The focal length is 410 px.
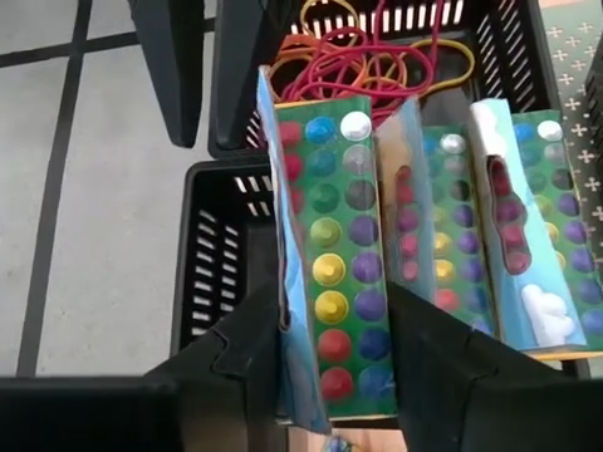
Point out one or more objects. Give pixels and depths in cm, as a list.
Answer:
- basket (219, 239): 21.3 cm
- upright packet (332, 251): 9.5 cm

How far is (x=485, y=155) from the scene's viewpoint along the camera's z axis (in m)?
0.116

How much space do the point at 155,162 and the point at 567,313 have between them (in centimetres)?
151.9

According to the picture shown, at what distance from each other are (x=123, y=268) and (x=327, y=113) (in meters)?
1.415

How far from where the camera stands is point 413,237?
106mm

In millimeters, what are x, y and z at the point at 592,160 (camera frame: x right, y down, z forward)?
(153, -35, 215)

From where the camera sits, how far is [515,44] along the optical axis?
199 millimetres

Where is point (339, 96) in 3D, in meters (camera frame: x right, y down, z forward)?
(0.021, -0.073, 0.229)

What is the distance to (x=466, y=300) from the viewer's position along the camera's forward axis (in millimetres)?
108

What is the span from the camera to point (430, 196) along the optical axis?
4.13 inches

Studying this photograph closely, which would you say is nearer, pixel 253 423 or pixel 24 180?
pixel 253 423

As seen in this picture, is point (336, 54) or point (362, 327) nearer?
point (362, 327)

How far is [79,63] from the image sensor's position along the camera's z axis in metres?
1.683

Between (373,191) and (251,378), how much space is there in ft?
0.174

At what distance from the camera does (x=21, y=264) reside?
1447 millimetres

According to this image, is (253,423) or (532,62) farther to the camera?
(532,62)

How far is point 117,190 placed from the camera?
4.810 ft

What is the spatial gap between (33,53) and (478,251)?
7.153 feet
